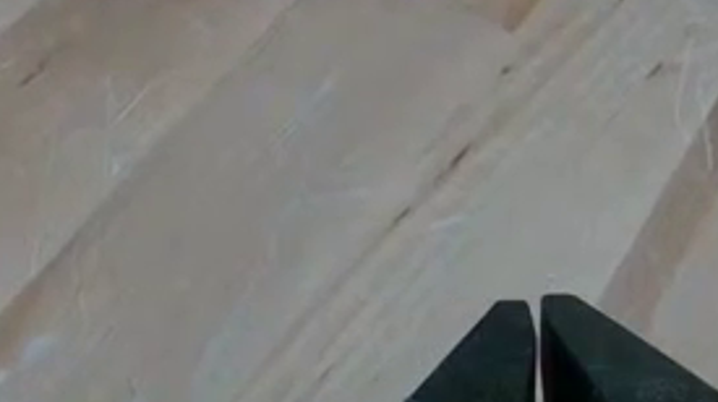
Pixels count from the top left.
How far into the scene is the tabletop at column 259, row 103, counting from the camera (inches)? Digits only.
6.8

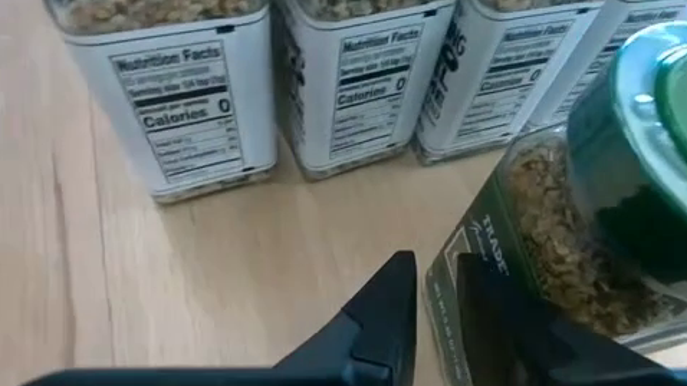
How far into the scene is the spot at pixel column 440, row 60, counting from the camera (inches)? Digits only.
5.4

